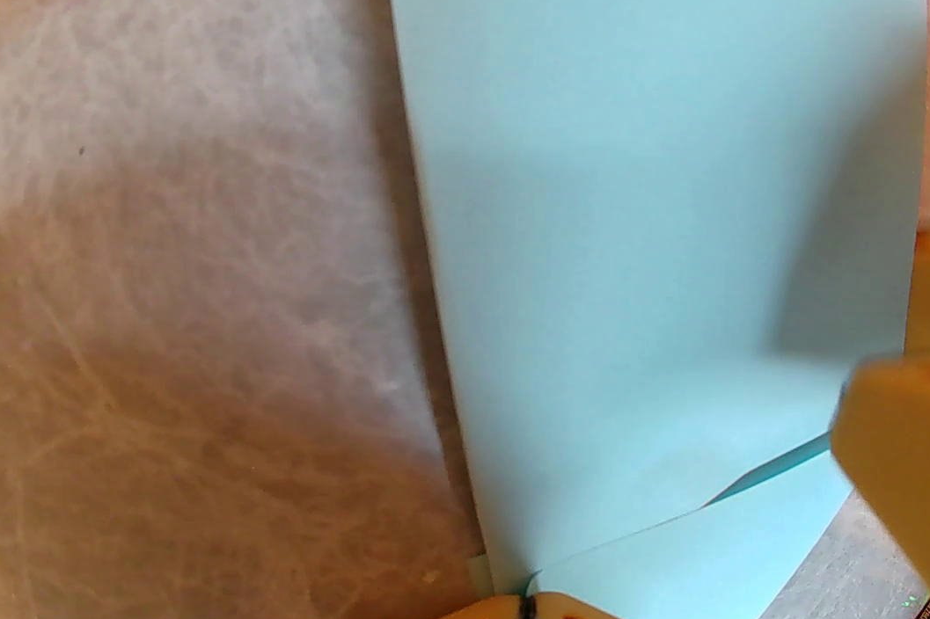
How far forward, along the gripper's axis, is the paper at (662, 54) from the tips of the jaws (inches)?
1.1in from the fingertips.

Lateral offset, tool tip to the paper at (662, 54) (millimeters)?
Estimate: 30mm to the right.

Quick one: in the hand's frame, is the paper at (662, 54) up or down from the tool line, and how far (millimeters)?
Shift 80mm up.

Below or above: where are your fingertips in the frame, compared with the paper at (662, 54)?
The fingertips appear below the paper at (662, 54) in the frame.

